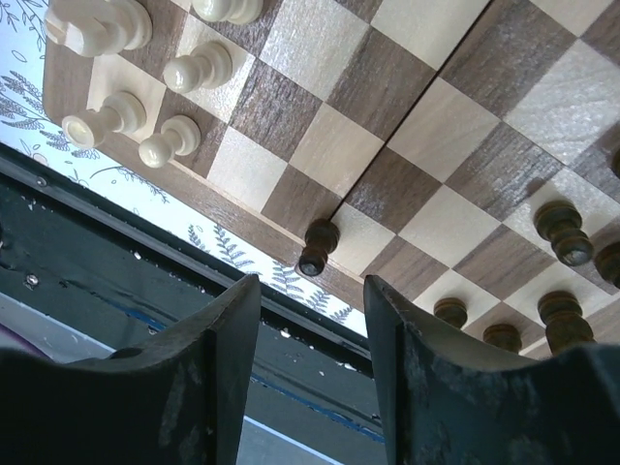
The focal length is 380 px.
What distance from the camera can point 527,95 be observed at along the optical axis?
0.127 m

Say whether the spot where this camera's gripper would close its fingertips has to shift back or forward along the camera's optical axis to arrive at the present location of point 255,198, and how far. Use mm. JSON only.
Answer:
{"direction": "forward", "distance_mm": 27}

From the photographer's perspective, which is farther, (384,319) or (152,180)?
(152,180)

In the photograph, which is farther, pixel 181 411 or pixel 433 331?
pixel 433 331

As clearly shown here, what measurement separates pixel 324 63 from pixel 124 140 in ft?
0.336

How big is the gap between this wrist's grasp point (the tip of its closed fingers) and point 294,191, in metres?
0.045

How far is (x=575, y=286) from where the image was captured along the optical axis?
6.38 inches

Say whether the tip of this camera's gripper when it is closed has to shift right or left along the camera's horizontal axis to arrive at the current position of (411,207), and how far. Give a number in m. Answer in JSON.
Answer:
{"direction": "right", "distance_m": 0.043}

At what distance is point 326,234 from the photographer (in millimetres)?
168

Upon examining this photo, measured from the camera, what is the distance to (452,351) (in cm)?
7.5

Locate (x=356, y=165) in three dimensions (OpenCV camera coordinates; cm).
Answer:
(1.7, -2.9, 15.5)

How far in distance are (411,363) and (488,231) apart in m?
0.098

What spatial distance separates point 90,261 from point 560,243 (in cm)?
28.2

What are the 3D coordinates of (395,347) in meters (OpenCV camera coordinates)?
(0.020, 0.027, 0.094)

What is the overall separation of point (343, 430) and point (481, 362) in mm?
278

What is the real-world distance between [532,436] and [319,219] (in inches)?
5.38

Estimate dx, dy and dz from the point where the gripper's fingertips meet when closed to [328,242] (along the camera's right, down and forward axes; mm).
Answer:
(8, -17, 18)

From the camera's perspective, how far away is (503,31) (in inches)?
4.66

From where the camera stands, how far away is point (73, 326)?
0.318m

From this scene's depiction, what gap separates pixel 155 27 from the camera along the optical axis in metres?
0.145

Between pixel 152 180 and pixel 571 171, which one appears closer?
pixel 571 171

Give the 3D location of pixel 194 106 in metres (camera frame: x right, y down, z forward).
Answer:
(-0.050, -0.055, 0.159)

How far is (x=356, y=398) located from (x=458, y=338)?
221 millimetres

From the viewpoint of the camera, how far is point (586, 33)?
0.373 ft

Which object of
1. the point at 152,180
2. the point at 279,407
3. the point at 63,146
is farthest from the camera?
the point at 279,407

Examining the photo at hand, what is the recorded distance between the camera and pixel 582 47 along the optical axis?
116mm

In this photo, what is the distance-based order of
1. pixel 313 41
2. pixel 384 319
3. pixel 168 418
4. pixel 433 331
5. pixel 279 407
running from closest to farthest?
1. pixel 168 418
2. pixel 433 331
3. pixel 384 319
4. pixel 313 41
5. pixel 279 407
